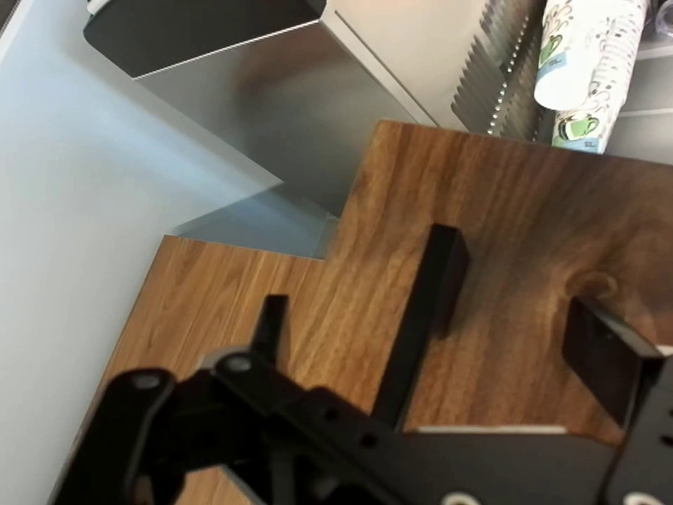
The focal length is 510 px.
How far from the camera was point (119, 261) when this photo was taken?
82.6 cm

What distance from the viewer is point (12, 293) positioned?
28.81 inches

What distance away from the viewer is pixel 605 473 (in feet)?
0.257

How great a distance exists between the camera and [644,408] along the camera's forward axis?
94 mm

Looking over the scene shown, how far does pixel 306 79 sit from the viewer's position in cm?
53.6

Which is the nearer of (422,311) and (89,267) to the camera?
(422,311)

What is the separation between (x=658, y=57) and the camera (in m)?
0.794

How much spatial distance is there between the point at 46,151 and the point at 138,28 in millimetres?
292

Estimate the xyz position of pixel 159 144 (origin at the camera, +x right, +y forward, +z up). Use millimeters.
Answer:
(-297, 859, 181)

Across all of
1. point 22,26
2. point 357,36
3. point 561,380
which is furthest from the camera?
point 22,26

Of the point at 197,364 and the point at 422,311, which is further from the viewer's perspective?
the point at 197,364

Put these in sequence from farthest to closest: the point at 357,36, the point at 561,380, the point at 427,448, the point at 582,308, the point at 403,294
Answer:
1. the point at 357,36
2. the point at 403,294
3. the point at 561,380
4. the point at 582,308
5. the point at 427,448

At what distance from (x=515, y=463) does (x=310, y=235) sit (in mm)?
1002

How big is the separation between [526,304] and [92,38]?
0.646 meters

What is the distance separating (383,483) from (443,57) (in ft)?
1.833

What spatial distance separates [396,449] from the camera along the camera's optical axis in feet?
0.265

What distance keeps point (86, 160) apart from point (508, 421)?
2.560 ft

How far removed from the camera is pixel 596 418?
16.7 cm

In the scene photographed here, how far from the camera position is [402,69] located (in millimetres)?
513

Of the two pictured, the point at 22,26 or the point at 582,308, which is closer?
the point at 582,308

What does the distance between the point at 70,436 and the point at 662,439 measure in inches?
34.95

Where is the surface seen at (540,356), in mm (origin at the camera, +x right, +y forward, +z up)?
(70, 177, -36)

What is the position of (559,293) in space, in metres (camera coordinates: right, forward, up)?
(0.078, 0.181, -0.014)
